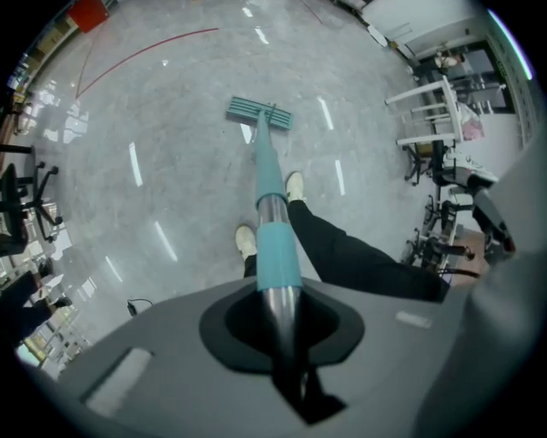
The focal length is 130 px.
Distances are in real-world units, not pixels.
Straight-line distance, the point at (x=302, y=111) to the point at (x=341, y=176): 0.489 metres.
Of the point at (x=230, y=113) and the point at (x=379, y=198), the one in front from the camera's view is the point at (x=230, y=113).
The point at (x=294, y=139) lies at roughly 0.655 metres from the camera.
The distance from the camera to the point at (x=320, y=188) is 0.764 metres.
